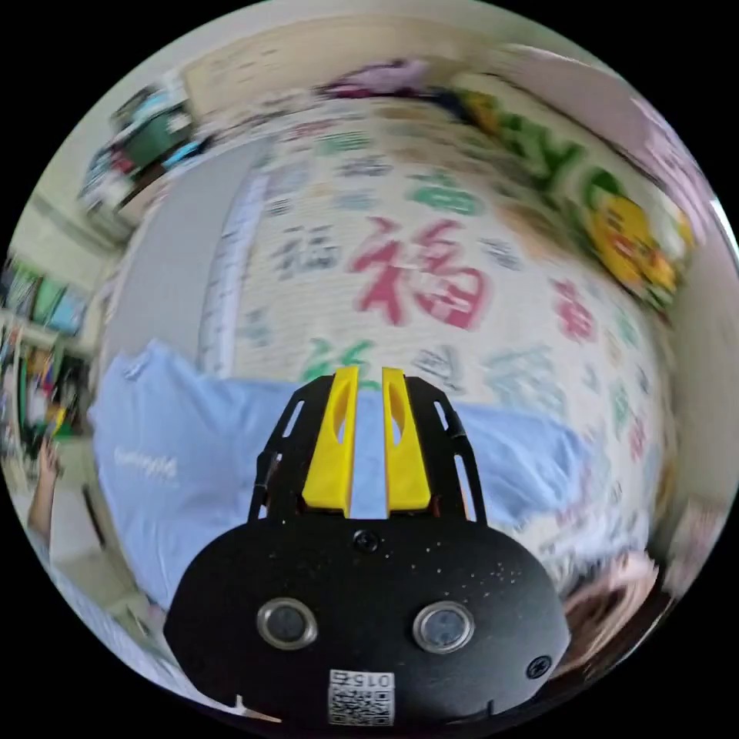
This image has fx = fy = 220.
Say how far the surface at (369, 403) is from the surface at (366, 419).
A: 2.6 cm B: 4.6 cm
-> A: 2.6 cm
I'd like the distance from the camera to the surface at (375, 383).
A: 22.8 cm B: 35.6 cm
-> B: 35.6 cm
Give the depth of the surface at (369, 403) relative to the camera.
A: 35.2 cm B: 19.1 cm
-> A: 35.2 cm
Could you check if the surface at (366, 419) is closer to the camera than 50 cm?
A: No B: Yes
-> B: Yes
